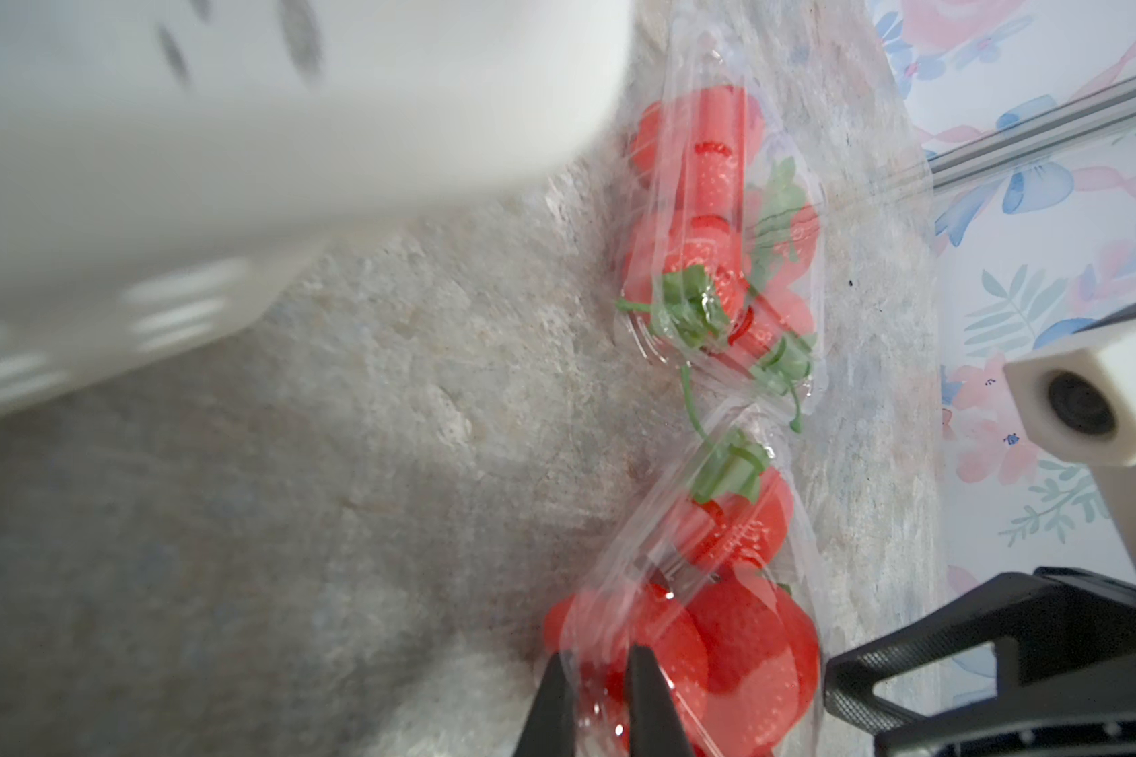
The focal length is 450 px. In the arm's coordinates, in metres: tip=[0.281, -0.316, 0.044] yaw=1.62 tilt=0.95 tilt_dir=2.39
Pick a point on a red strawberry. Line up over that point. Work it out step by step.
Red strawberry: at (752, 704)
Spot straight below the gripper: (600, 666)
Error right in the image ≈ 0.033 m
Error up in the image ≈ -0.013 m
Image right, in the arm's axes = (cos(yaw), sin(yaw)) = (cos(1.62), sin(1.62)) = (-0.049, 0.999)
Image up, in the arm's axes = (-sin(yaw), cos(yaw)) = (-0.999, -0.049)
Move = error right · image right + error up · image up = 0.033 · (-0.049, 0.999) + (-0.013) · (-0.999, -0.049) = (0.011, 0.034) m
New position = tip + move = (0.281, -0.316) + (0.011, 0.034) = (0.292, -0.282) m
Length of the move = √(0.011² + 0.034²) = 0.036 m
Lined up before moving (within 0.02 m)? 0.036 ≥ 0.02, so no
